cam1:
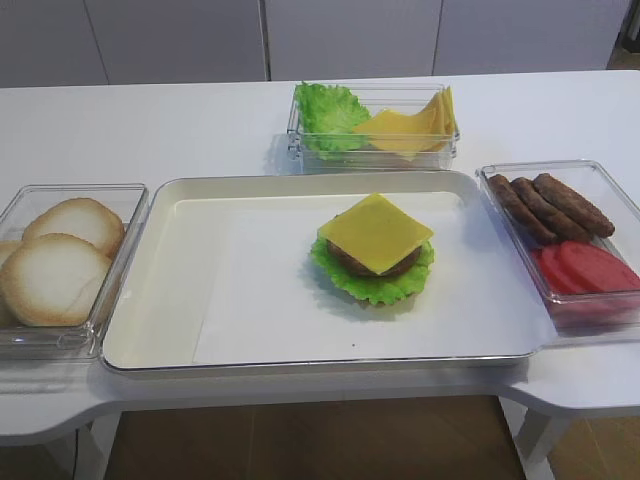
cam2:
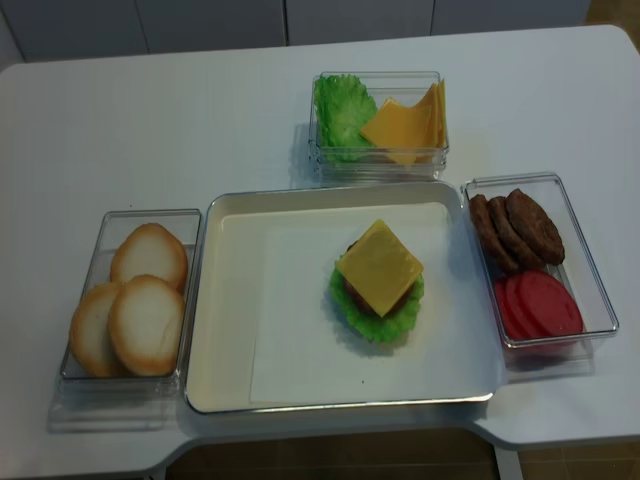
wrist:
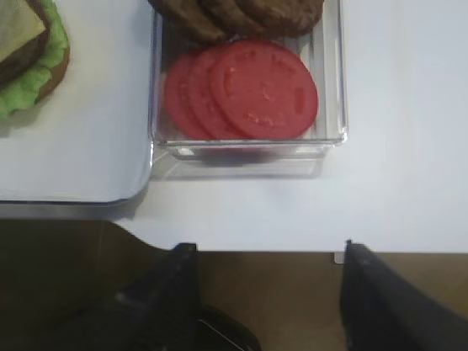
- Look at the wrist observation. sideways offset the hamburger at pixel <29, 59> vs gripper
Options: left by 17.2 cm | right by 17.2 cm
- left by 17.2 cm
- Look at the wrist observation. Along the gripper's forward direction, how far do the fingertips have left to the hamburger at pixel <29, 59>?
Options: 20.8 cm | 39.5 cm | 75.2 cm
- 20.8 cm
